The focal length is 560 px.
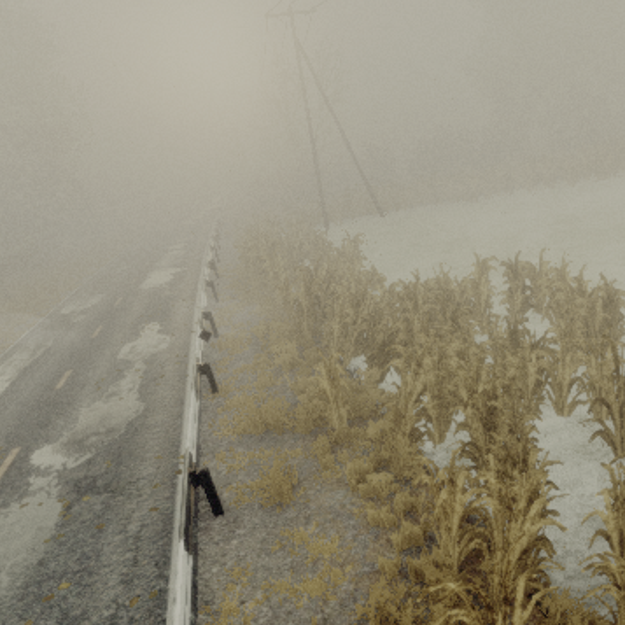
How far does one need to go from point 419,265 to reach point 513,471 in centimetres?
1846

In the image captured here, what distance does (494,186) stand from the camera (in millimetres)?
34513

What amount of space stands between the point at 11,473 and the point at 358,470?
7.21m

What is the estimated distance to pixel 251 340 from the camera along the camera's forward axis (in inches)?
674

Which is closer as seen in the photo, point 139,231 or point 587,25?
point 587,25

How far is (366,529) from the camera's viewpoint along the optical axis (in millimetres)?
7435

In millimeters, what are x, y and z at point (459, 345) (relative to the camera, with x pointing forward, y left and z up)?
(9444, -2571, -604)

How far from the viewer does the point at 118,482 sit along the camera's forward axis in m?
10.1

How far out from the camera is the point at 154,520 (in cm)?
867

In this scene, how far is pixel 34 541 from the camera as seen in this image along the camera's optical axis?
347 inches

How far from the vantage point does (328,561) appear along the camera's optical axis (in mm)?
7033

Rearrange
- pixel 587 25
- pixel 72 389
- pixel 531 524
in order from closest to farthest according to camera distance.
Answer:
pixel 531 524 → pixel 72 389 → pixel 587 25

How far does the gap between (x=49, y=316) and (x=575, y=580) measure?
26297mm

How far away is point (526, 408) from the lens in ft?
30.7

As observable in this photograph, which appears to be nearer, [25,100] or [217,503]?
[217,503]

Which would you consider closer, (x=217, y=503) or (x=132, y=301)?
(x=217, y=503)

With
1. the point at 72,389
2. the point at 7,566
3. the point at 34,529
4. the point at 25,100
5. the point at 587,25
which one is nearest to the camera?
the point at 7,566

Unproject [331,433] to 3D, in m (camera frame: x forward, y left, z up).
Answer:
(9.87, -0.38, -2.20)

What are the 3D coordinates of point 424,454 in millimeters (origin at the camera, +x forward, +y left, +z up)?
(9369, -1969, -2489)
